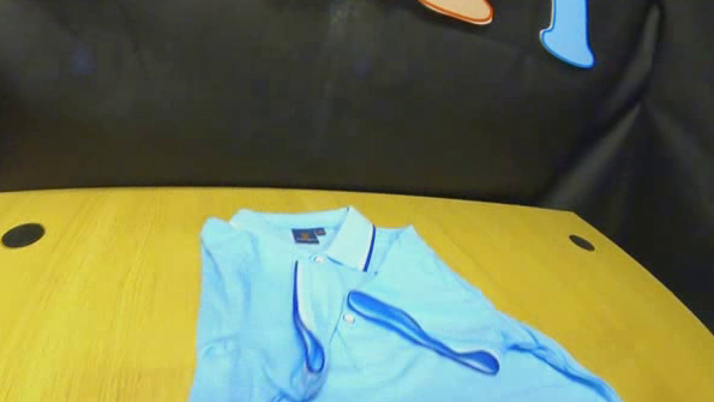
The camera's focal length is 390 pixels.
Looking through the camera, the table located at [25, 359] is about 17.0 centimetres away.
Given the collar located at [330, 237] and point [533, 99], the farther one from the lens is point [533, 99].
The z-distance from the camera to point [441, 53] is 49.9 centimetres.
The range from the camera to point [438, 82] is 52.0 centimetres.
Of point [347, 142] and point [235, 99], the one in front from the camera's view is point [235, 99].
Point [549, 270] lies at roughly 46.0 centimetres from the camera.
